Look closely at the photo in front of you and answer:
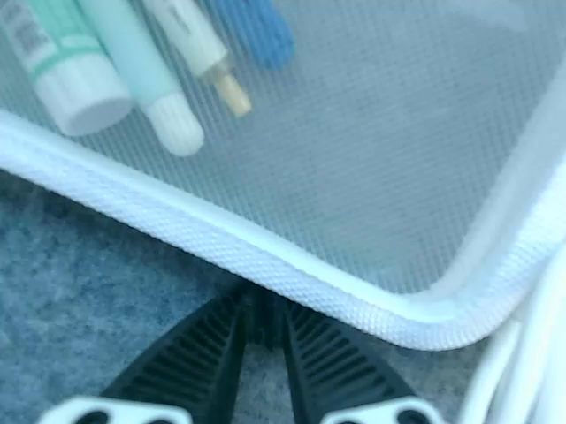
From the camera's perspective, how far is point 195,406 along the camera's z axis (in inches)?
3.03

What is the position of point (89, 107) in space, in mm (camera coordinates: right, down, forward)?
(-52, -27, 102)

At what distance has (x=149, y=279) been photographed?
0.120 m

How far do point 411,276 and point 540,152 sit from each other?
0.048 metres

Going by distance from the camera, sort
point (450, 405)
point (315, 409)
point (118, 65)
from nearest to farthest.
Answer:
point (315, 409), point (118, 65), point (450, 405)

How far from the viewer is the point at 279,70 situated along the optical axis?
108mm

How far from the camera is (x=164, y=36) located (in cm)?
10.0

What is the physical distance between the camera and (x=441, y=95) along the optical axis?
0.107 m

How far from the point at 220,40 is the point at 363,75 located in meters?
0.039

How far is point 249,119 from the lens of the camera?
10.9cm

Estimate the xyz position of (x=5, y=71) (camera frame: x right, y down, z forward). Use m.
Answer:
(-0.077, -0.038, 0.106)

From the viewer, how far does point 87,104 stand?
0.102 metres

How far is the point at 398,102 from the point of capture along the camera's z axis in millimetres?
108

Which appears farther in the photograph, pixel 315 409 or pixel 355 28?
pixel 355 28

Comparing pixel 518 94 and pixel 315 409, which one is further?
pixel 518 94

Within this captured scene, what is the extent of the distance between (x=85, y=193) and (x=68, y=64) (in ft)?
0.107

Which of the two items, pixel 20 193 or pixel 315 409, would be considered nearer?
pixel 315 409

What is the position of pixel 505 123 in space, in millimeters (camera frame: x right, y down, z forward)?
(57, -24, 107)

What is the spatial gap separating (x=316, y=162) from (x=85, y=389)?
0.101 m

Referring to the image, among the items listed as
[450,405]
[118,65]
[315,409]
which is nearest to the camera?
[315,409]

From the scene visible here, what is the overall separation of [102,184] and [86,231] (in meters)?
0.023

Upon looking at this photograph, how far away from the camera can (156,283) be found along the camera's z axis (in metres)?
0.120
